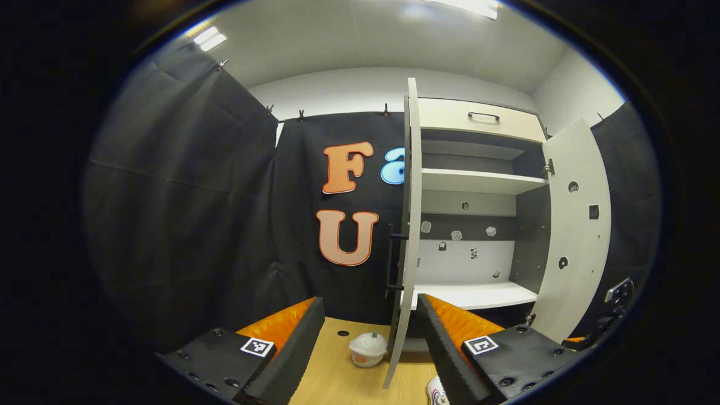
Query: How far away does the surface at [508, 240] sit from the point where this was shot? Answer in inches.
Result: 25.2
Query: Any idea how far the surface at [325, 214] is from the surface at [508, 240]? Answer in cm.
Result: 89.6
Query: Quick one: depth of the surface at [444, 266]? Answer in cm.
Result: 69.9
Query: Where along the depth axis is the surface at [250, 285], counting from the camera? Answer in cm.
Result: 74.4
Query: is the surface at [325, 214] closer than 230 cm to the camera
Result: yes
